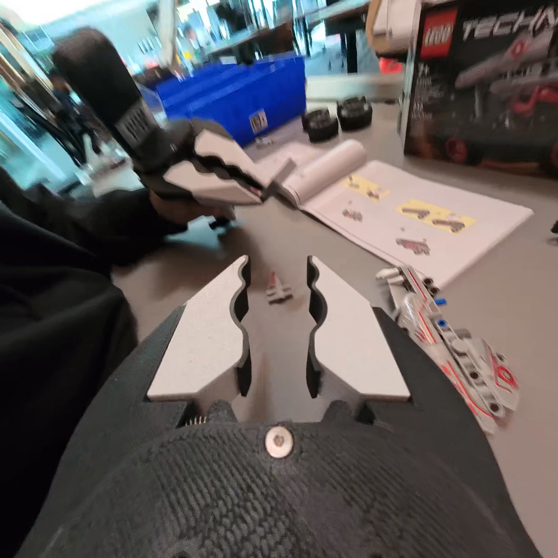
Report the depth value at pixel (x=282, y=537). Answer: About 3.8 centimeters.
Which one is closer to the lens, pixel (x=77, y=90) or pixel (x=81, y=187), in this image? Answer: Pixel (x=77, y=90).
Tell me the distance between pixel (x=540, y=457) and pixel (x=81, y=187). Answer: About 97.4 centimeters.
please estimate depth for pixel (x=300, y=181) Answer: About 30.9 centimeters.
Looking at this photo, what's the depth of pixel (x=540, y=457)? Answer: About 11.6 centimeters.
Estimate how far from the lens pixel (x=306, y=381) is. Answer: About 17.0 centimeters.
